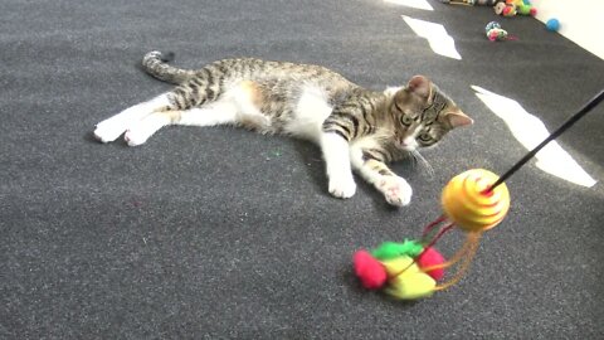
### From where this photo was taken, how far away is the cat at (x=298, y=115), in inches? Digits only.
32.7

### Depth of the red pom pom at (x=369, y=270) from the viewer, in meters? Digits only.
0.614

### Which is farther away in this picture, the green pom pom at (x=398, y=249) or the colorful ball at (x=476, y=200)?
green pom pom

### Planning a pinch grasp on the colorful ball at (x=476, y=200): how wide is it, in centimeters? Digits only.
5.1

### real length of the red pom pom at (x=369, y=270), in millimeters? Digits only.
38

